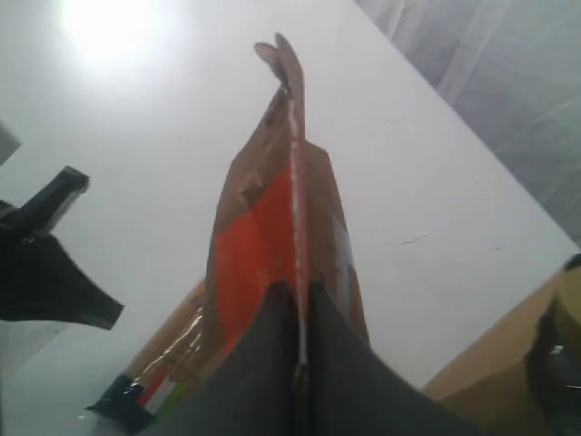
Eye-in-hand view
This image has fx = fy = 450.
Where along the depth axis is the point at (354, 361), counting from the camera? [centimeters] Reply in plain English.

The point at (354, 361) sits about 7.9 cm away.

Where along the depth axis is the point at (293, 45), counting from the camera? [centimeters] Reply in plain English.

The point at (293, 45) sits about 92.7 cm away.

Where along the depth axis is the point at (73, 396), counting from the camera? [centimeters] Reply in plain English.

The point at (73, 396) sits about 44.0 cm away.

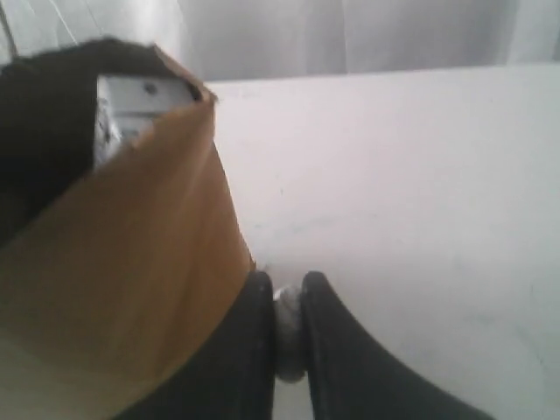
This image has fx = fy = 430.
Where along the depth axis is the white-blue packet @ (132, 101), counting from the camera? [centimeters] Reply in plain English.

The white-blue packet @ (132, 101) sits about 20.7 cm away.

Where along the depth axis is the point at (184, 43), counting from the camera? [centimeters] Reply in plain English.

The point at (184, 43) sits about 70.6 cm away.

Where along the depth axis is the point at (219, 119), counting from the camera? [centimeters] Reply in plain English.

The point at (219, 119) sits about 59.8 cm away.

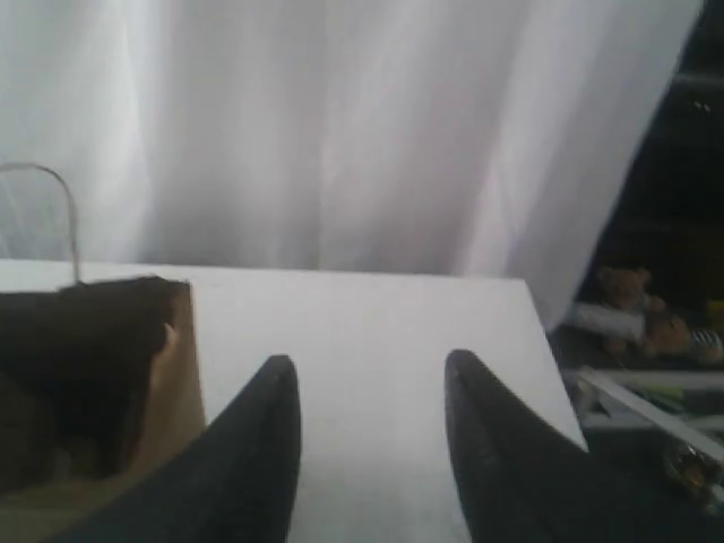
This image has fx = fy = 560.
Where along the depth axis is the point at (661, 240), counting from the camera? [centimeters] Reply in plain English.

The point at (661, 240) sits about 156.4 cm away.

Where along the depth axis is the point at (422, 87), counting from the camera? [centimeters] Reply in plain English.

The point at (422, 87) sits about 71.2 cm away.

Where along the depth axis is the teddy bear @ (621, 296), counting from the camera? [centimeters] Reply in plain English.

The teddy bear @ (621, 296) sits about 144.8 cm away.

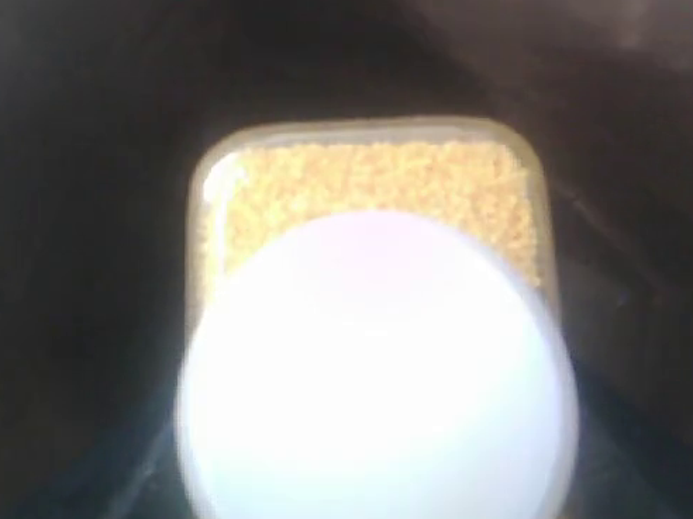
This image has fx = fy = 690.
Where along the depth axis is the white-capped yellow bottle @ (372, 183), counting from the camera? [centimeters] Reply in plain English.

The white-capped yellow bottle @ (372, 183) sits about 9.5 cm away.

Where along the depth axis is the point at (423, 324), counting from the camera? [centimeters] Reply in plain English.

The point at (423, 324) sits about 7.3 cm away.

Where along the depth axis is the point at (483, 386), counting from the camera? [centimeters] Reply in plain English.

The point at (483, 386) sits about 7.1 cm away.

